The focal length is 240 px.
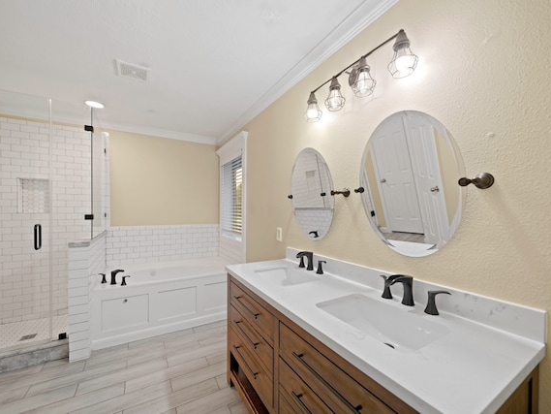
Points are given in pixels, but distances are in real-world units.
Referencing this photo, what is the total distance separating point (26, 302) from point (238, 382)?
2729 millimetres

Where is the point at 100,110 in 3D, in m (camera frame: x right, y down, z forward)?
(-2.09, -1.15, 2.92)

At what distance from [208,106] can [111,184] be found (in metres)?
1.85

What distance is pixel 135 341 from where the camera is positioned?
254 centimetres

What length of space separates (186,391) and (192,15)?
100 inches

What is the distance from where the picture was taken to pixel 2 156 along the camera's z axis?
8.54 ft

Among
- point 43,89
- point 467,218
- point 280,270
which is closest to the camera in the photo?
point 467,218

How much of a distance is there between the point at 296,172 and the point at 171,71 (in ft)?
4.49

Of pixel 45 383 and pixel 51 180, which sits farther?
pixel 51 180

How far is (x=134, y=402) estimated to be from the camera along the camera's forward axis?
5.57 feet

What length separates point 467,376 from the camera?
0.63 metres

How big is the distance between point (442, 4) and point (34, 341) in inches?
152

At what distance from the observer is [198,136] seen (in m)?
3.97

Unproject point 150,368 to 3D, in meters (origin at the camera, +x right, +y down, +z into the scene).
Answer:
(-1.06, 1.37, 2.08)

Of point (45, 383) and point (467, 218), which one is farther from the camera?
point (45, 383)

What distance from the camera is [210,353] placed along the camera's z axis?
2310 millimetres

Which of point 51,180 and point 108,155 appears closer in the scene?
point 51,180

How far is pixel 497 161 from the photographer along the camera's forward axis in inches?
36.4

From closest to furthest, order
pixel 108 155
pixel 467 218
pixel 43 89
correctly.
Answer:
pixel 467 218 < pixel 43 89 < pixel 108 155

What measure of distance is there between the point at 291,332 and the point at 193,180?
3.42 m

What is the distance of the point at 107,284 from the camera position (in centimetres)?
262

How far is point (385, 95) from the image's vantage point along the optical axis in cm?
133

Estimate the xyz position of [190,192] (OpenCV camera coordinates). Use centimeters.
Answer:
(-139, -24, 399)
